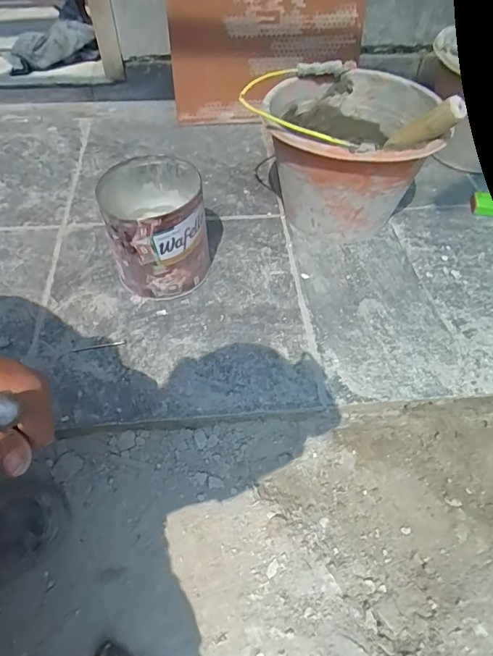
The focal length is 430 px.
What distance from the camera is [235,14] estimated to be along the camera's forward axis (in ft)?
2.95

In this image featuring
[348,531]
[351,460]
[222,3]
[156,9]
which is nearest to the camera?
[348,531]

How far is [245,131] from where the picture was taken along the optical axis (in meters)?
1.01

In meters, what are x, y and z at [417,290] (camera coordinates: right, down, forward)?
(0.276, -0.060, 0.701)

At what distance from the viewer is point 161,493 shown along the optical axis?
21.35 inches

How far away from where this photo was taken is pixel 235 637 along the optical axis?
1.547 ft

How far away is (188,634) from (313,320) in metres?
0.43

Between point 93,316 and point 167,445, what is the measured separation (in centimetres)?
23.3

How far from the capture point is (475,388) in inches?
23.33

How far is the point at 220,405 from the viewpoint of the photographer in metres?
0.57

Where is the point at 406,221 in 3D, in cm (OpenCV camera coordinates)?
(29.9, -20.0, 80.9)

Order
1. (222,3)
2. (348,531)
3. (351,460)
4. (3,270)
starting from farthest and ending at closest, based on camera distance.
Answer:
(222,3), (3,270), (351,460), (348,531)

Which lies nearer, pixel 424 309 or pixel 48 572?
pixel 48 572

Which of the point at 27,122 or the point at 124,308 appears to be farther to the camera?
the point at 27,122

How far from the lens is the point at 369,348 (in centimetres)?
63.0

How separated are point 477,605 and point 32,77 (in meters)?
1.36

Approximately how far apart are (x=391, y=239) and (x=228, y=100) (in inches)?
21.51

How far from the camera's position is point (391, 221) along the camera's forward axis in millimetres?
801

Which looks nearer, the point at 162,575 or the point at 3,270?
the point at 162,575

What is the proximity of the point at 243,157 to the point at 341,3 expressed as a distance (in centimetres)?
38.6

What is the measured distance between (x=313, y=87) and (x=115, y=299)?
49.7 cm

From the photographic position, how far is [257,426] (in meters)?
0.58

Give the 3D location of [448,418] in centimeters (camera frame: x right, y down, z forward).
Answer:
(31.1, 14.0, 66.8)
